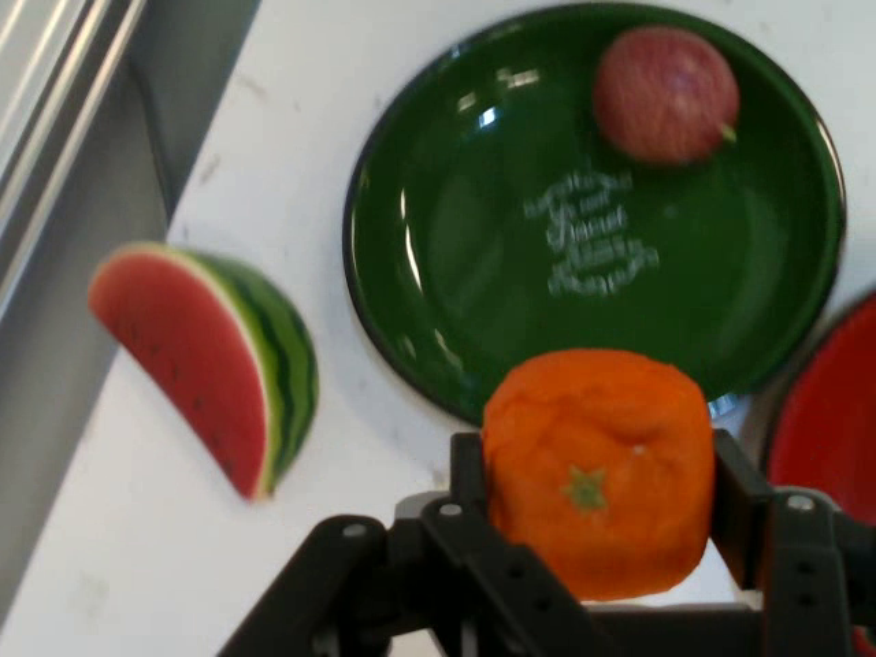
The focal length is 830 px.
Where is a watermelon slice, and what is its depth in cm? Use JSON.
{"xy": [207, 362], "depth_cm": 38.3}
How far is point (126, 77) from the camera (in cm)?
69.1
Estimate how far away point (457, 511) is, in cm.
13.4
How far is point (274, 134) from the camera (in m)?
0.457
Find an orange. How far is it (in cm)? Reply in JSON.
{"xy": [601, 472], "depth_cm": 15.7}
